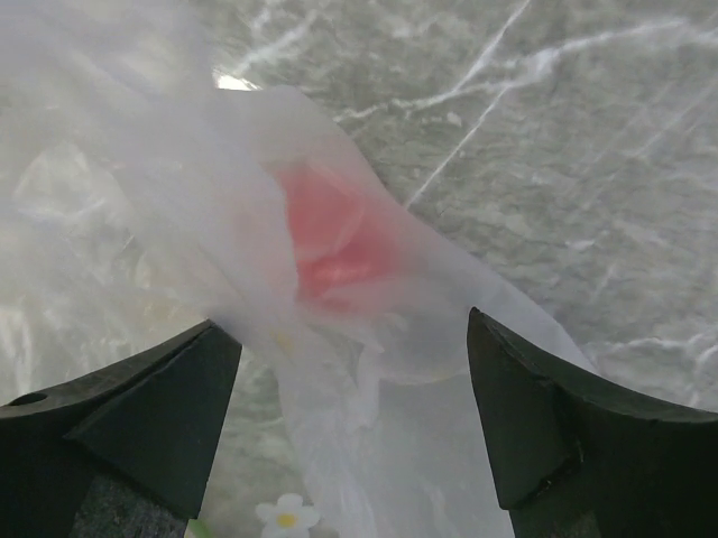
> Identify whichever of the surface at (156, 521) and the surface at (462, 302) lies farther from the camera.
surface at (462, 302)
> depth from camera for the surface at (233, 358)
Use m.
0.141
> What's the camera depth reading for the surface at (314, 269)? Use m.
0.239
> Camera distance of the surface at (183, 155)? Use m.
0.218
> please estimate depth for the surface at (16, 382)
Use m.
0.236
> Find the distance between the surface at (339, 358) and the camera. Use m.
0.257
